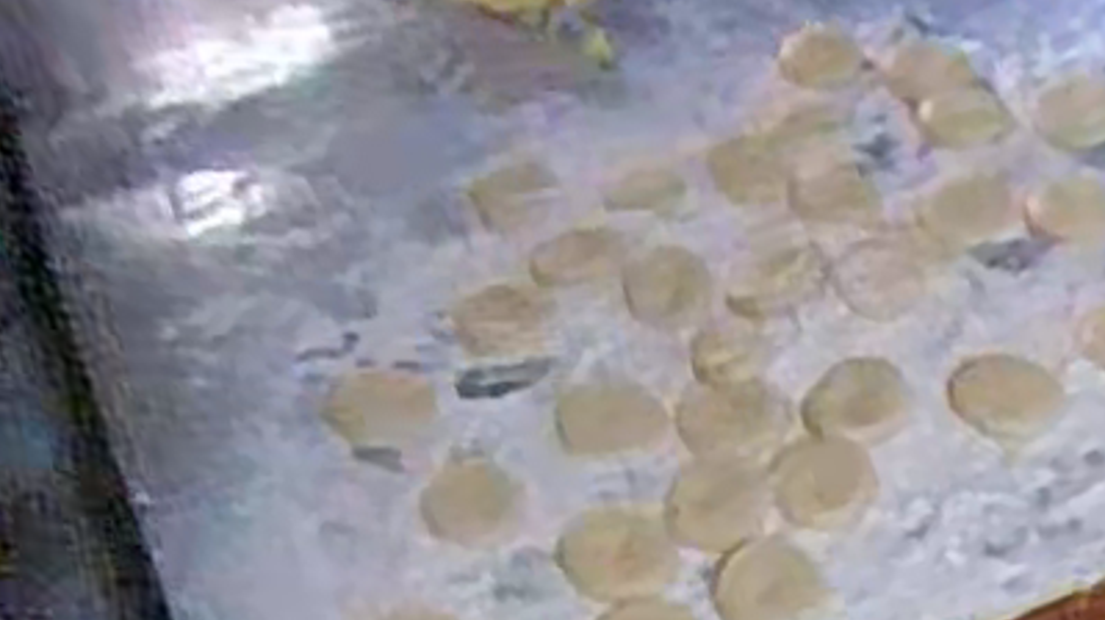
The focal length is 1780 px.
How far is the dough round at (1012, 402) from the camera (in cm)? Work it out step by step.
Edge pixels: (946, 397), (1065, 397)
True span: about 5.3 cm
Apparent span = 1065 - 946 = 119 px
Distance from the camera = focal length * true span / apparent span = 1780 * 5.3 / 119 = 79.3 cm
